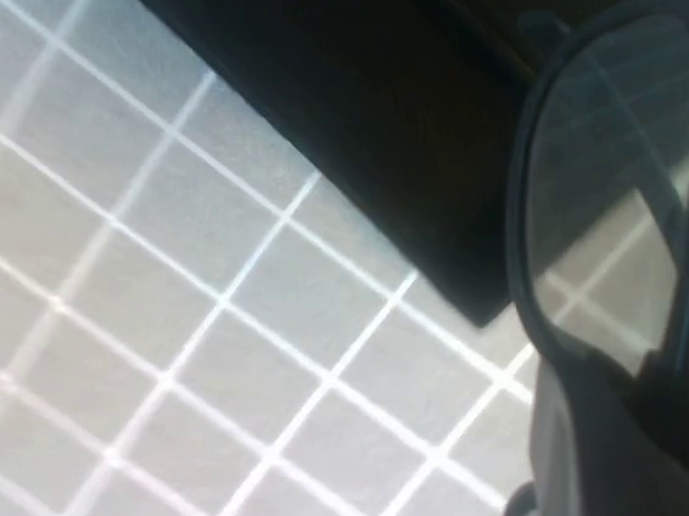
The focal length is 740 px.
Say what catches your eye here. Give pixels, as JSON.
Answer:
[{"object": "glasses", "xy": [603, 198]}]

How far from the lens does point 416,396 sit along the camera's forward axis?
27.3 cm

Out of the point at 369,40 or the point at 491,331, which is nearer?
the point at 369,40

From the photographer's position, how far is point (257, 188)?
26.5cm

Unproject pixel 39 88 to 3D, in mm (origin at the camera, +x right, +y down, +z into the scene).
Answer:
(-108, -60, 265)

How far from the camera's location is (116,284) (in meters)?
0.278

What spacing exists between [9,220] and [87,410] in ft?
0.258

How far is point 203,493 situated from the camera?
289 millimetres

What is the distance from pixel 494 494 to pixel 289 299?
0.106 meters

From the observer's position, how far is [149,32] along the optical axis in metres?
0.257

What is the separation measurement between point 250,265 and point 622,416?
0.626 feet

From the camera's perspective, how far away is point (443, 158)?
223mm

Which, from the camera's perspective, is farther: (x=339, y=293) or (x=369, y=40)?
(x=339, y=293)

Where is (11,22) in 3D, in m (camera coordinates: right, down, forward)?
(-0.116, -0.082, 0.261)

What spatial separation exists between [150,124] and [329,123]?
7.5cm

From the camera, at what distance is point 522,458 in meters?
0.273

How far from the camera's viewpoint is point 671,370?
10.9 centimetres
